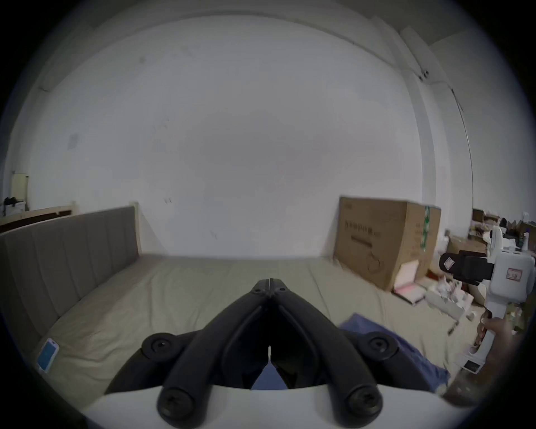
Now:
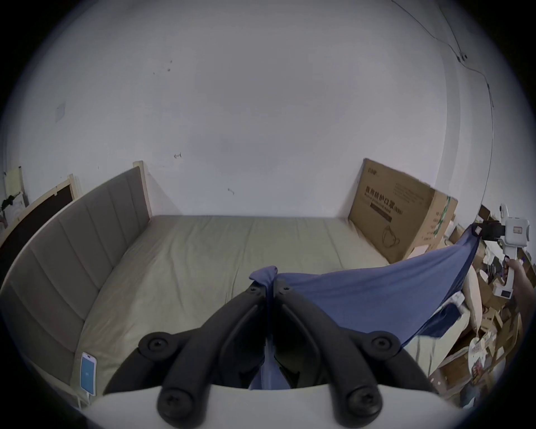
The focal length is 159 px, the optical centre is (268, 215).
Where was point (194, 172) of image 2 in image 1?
[181, 216]
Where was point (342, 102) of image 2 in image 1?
[310, 146]
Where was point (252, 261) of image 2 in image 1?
[226, 294]
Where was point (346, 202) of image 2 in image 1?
[328, 240]
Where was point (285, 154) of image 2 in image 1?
[261, 198]
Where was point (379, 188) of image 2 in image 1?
[356, 219]
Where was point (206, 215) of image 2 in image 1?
[190, 257]
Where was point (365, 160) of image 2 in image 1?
[341, 198]
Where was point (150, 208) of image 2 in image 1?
[140, 245]
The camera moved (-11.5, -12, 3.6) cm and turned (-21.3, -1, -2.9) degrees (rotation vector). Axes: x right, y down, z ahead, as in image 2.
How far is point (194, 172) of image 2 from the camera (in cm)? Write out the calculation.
Same point in image 1: (181, 216)
Lens distortion: too large to triangulate
Depth by eye ≈ 87.1 cm
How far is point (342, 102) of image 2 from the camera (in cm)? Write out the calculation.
Same point in image 1: (310, 146)
Lens distortion: too large to triangulate
Depth by eye ≈ 77.5 cm
